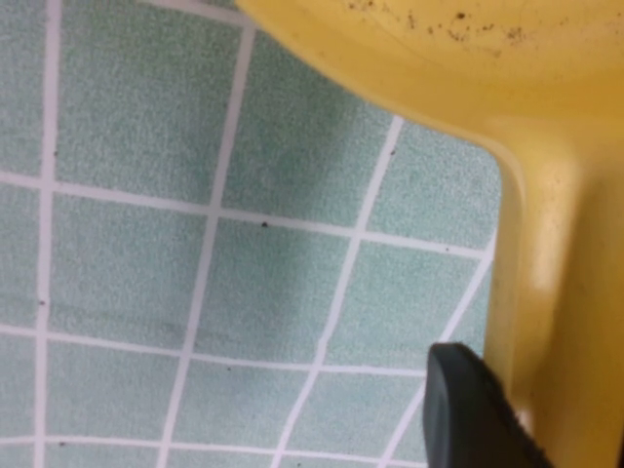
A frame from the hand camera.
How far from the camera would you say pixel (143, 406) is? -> Depth: 19.1 cm.
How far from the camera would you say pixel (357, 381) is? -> Depth: 19.5 cm.
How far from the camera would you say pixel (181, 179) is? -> Depth: 14.6 cm.
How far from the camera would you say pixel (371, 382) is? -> Depth: 19.6 cm.
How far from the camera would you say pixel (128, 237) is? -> Depth: 15.3 cm.
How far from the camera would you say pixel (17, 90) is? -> Depth: 12.9 cm.
